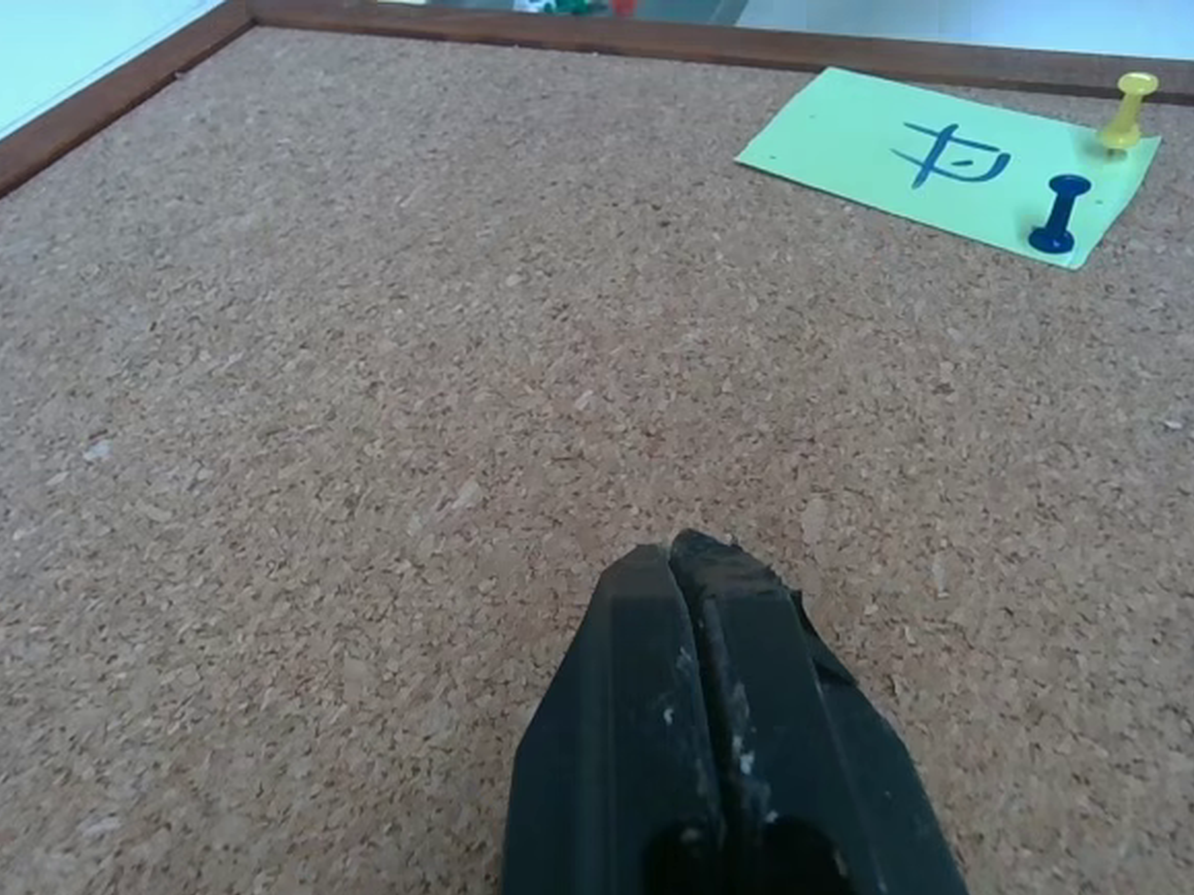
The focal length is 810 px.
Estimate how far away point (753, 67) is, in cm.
20.6
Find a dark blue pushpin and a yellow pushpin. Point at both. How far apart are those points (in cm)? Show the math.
Dark blue pushpin: at (1063, 213), depth ≈ 14.7 cm
Yellow pushpin: at (1129, 110), depth ≈ 15.9 cm
Offset across the image ≈ 3.3 cm
Depth offset = 15.9 − 14.7 = 1.2 cm
Straight-line distance = √(offset across the image² + depth offset²) = √(3.3² + 1.2²) = 3.5 cm
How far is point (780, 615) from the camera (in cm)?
7.8
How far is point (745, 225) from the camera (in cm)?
15.9
